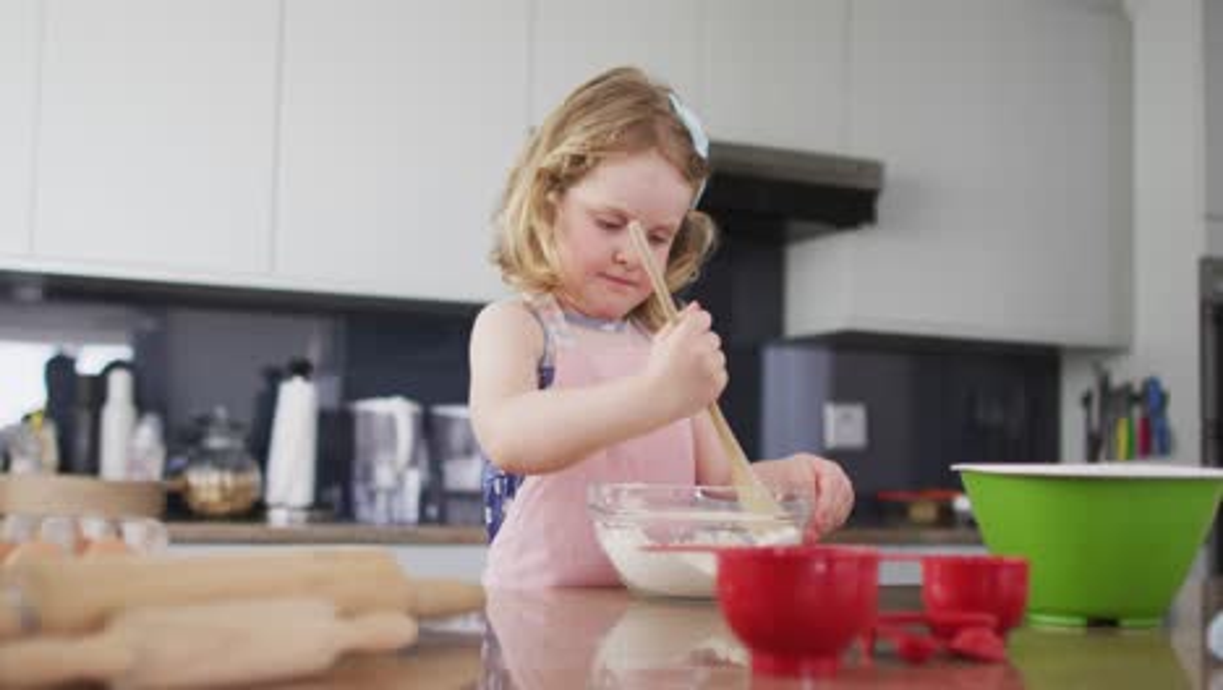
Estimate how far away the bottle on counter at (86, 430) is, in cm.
261.3
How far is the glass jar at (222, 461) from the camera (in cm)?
256.8
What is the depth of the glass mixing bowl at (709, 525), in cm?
94.4
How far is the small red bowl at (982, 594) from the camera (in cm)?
71.4
